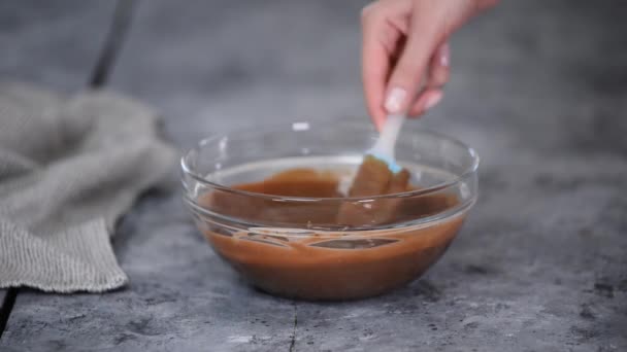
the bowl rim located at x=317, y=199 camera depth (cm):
73.2
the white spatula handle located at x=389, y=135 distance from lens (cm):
83.1
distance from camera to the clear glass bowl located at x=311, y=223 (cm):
74.1
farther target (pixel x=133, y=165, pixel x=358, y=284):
pixel x=133, y=165
